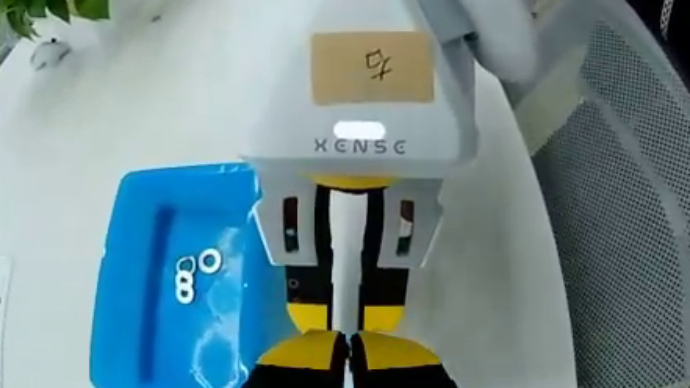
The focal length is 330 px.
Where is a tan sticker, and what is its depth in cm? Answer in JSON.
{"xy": [387, 64], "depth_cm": 6.5}
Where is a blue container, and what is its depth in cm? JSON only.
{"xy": [163, 354], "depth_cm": 19.7}
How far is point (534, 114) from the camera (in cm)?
33.6
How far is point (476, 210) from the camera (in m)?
0.25
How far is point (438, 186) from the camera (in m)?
0.14
